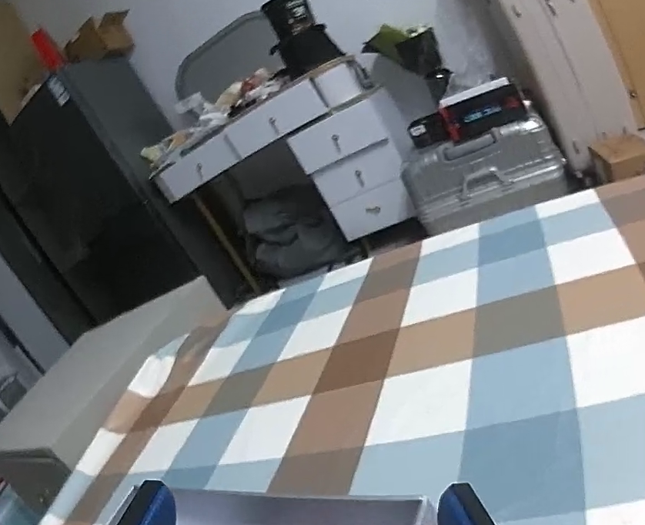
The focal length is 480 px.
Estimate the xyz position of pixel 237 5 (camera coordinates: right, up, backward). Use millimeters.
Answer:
(-366, 1198, -1932)

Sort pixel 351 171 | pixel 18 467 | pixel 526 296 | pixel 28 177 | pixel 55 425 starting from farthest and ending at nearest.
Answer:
pixel 28 177
pixel 351 171
pixel 18 467
pixel 55 425
pixel 526 296

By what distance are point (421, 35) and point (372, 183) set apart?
2.000ft

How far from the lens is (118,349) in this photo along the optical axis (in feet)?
2.04

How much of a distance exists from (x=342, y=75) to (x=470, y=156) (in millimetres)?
576

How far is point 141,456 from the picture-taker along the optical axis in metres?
0.40

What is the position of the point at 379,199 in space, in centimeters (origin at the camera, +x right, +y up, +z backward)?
(20.9, 23.5, -173.3)

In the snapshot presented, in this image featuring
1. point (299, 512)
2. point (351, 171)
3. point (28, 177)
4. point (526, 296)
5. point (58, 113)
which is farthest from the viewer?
point (28, 177)

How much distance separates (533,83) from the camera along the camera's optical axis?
140.2 centimetres

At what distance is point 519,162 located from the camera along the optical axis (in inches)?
49.96

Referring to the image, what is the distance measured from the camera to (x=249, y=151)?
1.75 meters

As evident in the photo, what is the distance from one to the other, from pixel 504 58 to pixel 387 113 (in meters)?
0.60

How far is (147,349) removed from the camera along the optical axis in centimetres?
58.3

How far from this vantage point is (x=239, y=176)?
7.509 feet

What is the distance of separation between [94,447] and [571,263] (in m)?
0.51

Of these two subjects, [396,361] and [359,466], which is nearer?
[359,466]

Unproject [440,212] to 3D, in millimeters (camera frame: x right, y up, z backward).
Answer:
(353, 159, -1403)

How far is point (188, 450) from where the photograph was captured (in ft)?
1.21

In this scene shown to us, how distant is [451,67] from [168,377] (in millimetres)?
1772

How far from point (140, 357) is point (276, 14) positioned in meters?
1.40

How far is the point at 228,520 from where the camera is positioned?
0.20m

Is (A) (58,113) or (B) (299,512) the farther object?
(A) (58,113)
